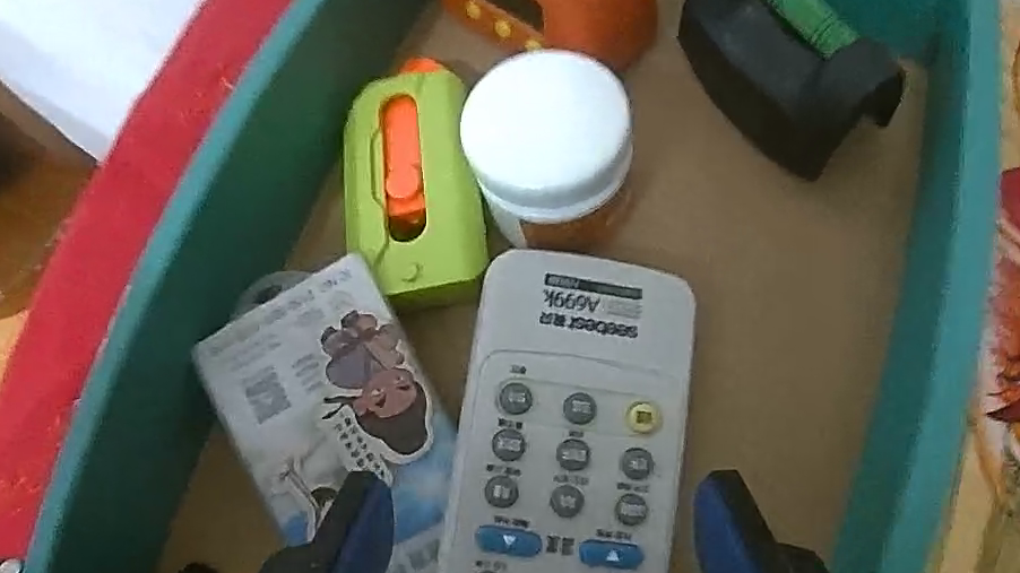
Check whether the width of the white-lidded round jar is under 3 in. yep
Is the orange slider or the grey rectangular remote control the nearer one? the grey rectangular remote control
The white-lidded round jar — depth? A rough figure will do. approx. 6 in
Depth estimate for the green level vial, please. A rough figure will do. approx. 7 in
